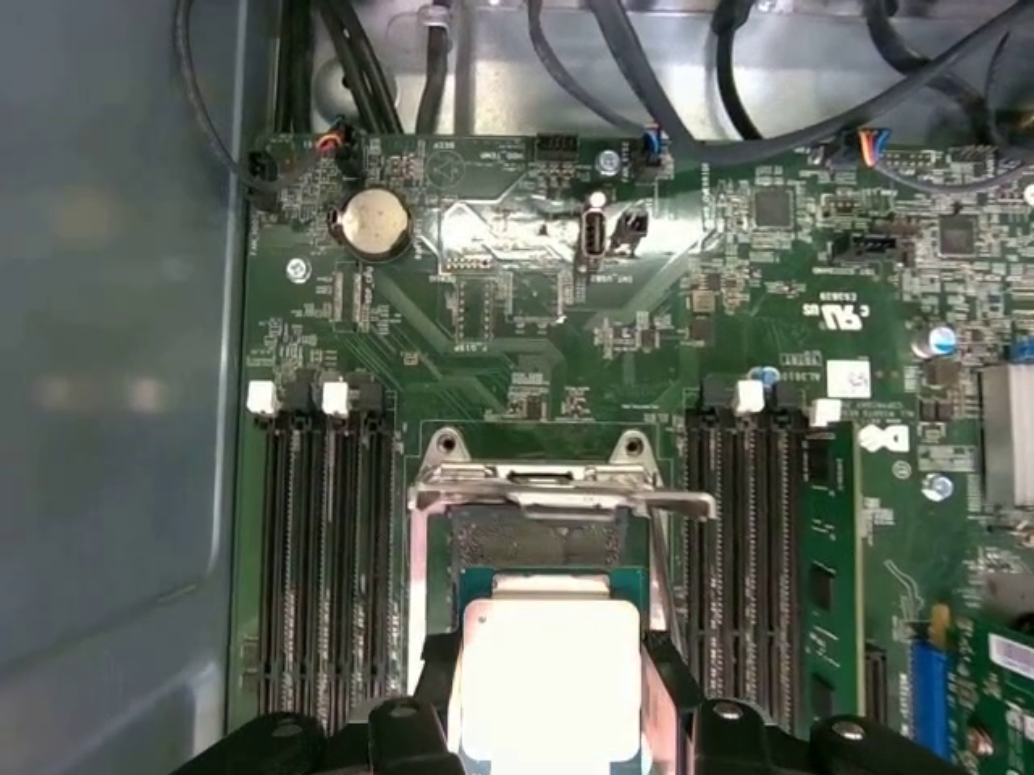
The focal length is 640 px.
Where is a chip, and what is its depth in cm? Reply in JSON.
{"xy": [957, 234], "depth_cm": 19.8}
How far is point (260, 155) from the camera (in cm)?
18.9
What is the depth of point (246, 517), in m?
0.188
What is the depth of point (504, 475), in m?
0.186
